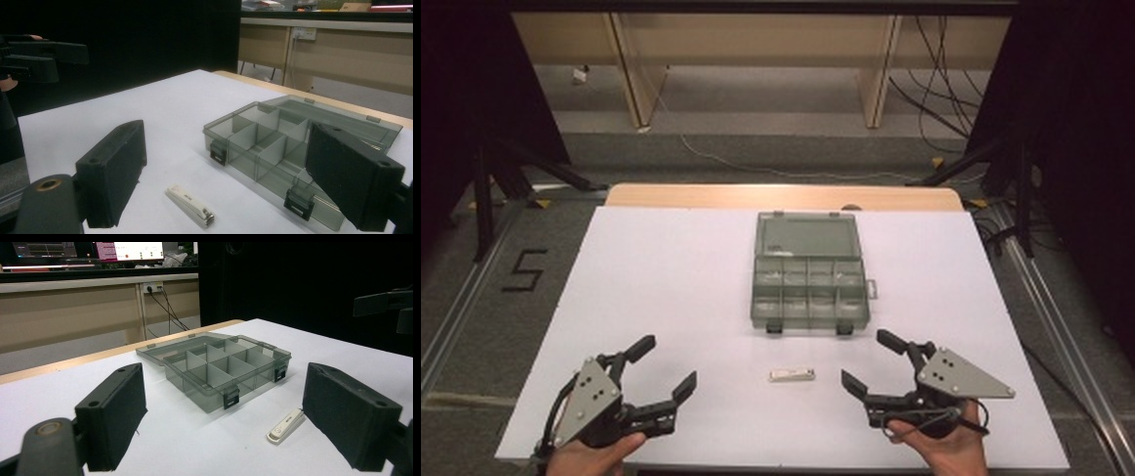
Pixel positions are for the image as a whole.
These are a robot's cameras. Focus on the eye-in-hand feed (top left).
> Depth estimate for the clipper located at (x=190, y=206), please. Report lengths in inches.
approximately 9 inches
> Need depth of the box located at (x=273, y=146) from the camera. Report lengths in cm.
approximately 26 centimeters
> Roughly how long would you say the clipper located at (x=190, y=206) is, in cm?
approximately 6 centimeters
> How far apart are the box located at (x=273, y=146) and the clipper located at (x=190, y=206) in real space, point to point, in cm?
approximately 12 centimeters
